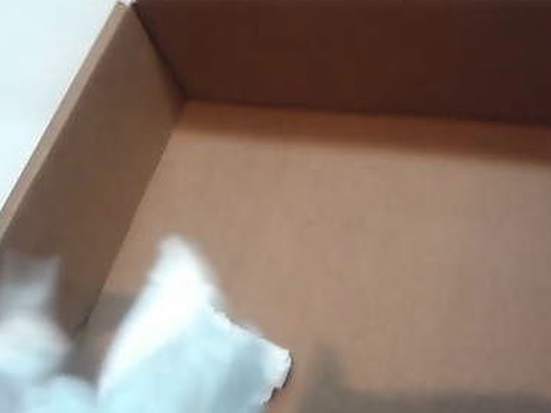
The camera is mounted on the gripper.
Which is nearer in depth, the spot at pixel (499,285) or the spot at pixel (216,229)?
the spot at pixel (499,285)
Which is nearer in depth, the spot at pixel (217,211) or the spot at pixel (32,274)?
the spot at pixel (32,274)
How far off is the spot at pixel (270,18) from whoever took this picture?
24.6 cm
